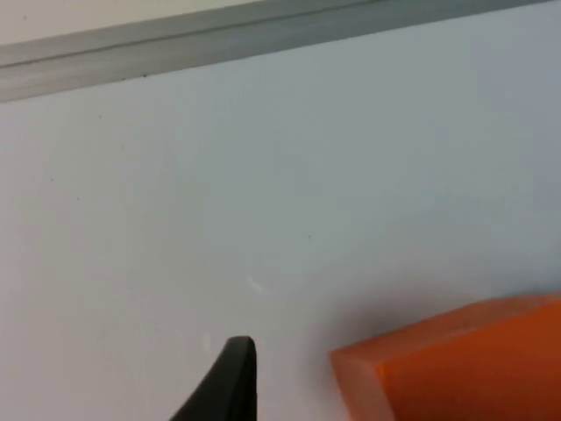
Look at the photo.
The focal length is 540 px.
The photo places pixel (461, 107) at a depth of 18.6 cm.
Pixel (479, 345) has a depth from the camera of 11.8 cm.
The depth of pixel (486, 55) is 19.2 cm.
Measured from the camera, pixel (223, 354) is 10.5 cm away.
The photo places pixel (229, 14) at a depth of 18.5 cm.
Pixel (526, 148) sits 18.6 cm from the camera.
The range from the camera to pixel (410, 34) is 19.0 cm.
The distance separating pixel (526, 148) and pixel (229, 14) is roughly 11.2 cm.
